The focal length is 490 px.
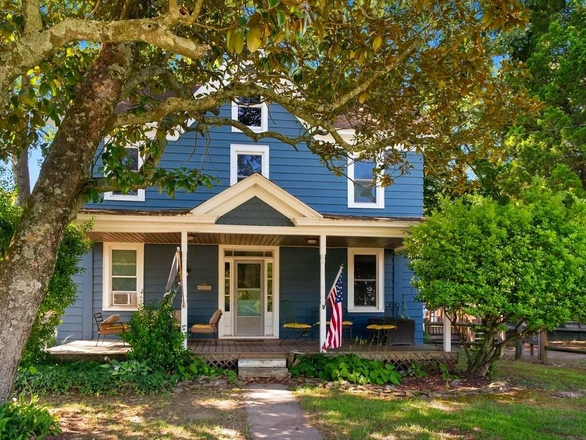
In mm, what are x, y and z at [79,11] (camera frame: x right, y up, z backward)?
(-3633, 3553, -8383)

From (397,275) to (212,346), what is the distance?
212 inches

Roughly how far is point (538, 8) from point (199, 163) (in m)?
14.7

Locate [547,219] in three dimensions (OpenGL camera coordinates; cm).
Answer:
(492, 1, -929)

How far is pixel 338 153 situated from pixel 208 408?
524cm

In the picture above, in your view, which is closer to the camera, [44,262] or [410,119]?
[44,262]

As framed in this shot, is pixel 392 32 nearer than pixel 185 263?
Yes

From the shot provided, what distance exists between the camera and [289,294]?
42.4 feet

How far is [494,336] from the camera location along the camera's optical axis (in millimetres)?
10047

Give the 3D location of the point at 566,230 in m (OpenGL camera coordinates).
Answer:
(5.25, -0.20, -9.24)

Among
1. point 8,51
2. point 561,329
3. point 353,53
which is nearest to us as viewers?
point 8,51

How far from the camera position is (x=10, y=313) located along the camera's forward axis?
512 cm

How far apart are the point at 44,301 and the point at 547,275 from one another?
8.94m

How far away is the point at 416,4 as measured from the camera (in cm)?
594

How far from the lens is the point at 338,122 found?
539 inches

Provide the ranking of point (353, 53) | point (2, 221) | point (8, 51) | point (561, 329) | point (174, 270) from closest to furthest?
point (8, 51) < point (353, 53) < point (2, 221) < point (174, 270) < point (561, 329)

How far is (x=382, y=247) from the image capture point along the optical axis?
1307 centimetres

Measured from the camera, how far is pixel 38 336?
8620 millimetres

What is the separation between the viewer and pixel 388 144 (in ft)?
29.3

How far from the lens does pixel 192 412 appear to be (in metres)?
7.05

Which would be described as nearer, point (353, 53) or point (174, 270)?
point (353, 53)

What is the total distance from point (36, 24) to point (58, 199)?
71.0 inches

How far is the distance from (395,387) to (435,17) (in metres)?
6.47
